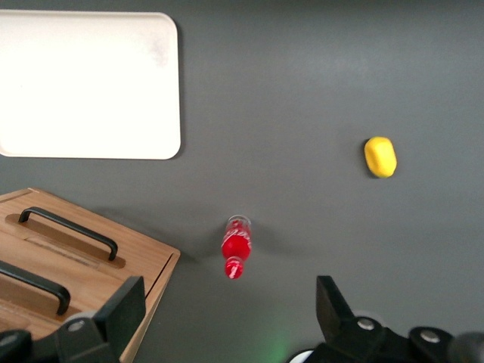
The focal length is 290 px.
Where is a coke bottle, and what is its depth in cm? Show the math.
Location: (235, 250)
Edge pixels: (221, 247), (251, 247)
Size in pixels = 251 - 221 = 30 px
True size ≈ 5.2 cm
Distance from the camera = focal length · true size / size in pixels = 290 · 5.2 / 30 = 50.3 cm
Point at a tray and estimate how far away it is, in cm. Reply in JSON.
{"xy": [84, 84], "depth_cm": 55.6}
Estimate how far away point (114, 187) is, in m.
0.60
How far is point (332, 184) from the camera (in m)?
0.60
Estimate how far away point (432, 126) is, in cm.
57.6
